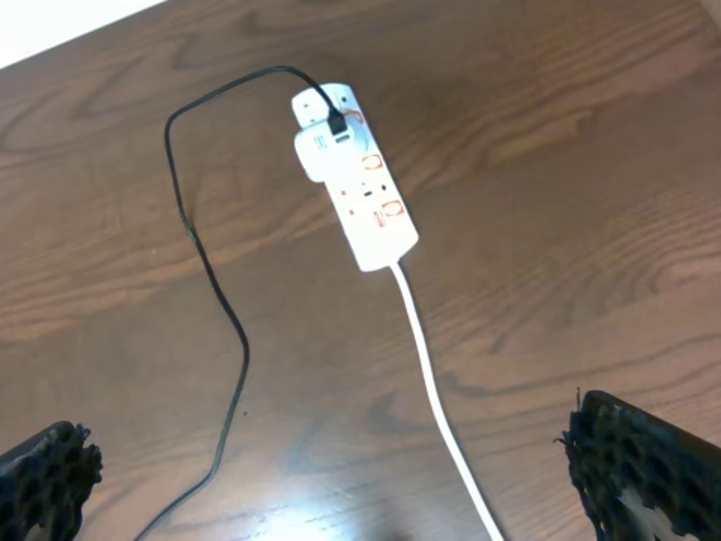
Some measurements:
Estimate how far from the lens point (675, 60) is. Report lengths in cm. 54.1
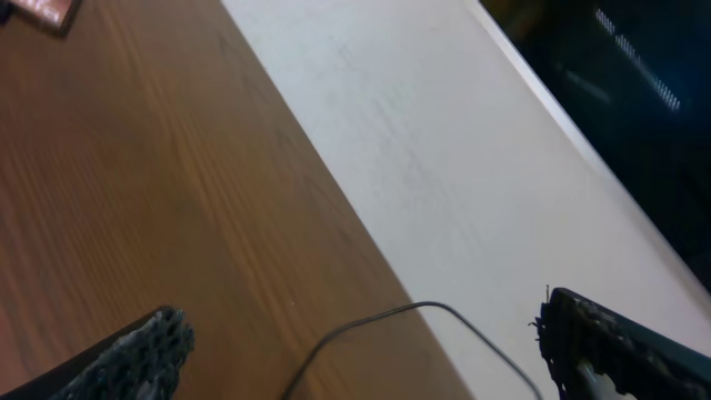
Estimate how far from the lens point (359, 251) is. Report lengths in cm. 56.0
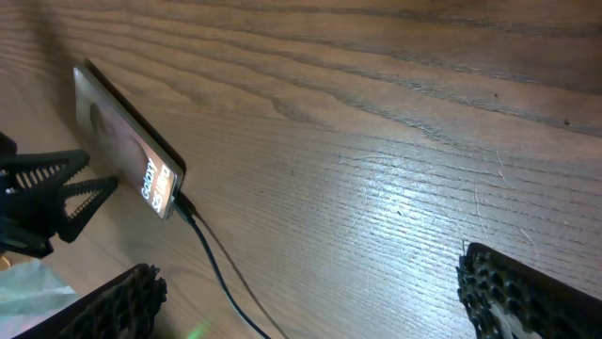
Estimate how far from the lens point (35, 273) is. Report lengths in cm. 76.9
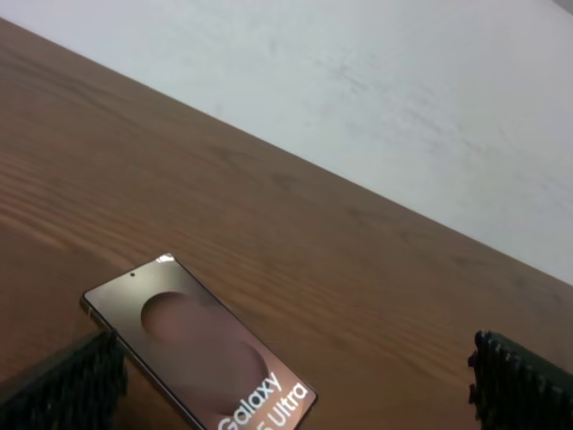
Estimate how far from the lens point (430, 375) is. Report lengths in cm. 35.9
